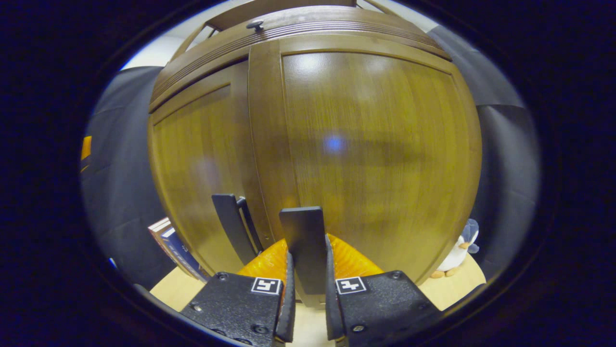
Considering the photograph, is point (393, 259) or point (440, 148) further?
point (393, 259)

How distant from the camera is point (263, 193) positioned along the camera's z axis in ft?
0.502

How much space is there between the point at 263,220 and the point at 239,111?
0.136 m

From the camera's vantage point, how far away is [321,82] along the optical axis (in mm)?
116

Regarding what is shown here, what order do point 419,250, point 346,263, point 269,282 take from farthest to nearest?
point 419,250 → point 346,263 → point 269,282

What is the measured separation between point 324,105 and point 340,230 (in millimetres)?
144

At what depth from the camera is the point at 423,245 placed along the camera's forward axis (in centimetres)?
15.6

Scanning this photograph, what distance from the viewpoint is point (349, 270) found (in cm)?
8.0

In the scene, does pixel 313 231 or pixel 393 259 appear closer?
pixel 313 231

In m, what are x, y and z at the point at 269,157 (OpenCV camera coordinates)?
(-0.038, -0.021, 0.141)

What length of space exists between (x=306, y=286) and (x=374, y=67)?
0.853 ft

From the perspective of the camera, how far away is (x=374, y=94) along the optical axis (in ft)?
0.376

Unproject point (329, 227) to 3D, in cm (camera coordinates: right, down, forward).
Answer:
(2.3, 6.2, 15.8)

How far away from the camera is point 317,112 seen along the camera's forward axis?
125 millimetres

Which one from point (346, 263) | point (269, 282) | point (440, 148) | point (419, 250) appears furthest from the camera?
point (419, 250)

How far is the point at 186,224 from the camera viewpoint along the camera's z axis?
8.10 inches

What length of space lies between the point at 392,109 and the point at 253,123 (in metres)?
0.134

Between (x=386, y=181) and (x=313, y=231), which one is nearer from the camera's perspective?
(x=313, y=231)

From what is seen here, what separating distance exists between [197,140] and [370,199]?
0.219 metres

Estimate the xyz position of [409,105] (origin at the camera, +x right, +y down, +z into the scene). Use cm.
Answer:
(9.9, -8.0, 11.2)

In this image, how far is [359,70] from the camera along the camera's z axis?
0.108 metres

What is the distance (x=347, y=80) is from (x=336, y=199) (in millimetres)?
131

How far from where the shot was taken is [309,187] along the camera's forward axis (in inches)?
5.78
